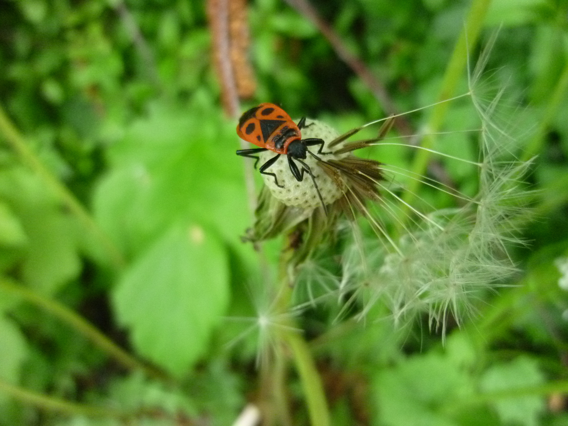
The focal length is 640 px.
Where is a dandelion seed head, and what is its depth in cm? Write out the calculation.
Location: (305, 186)
Edge pixels: (288, 204), (327, 125)
Size in the image = sqrt((327 - 288)^2 + (204 - 125)^2) = 88 px
Real size ≈ 1.1 cm
Distance from the camera = focal length * real size / size in the image = 640 * 1.1 / 88 = 8.0 cm
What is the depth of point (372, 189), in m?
0.084
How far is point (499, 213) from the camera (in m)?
0.092
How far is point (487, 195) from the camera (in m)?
0.092
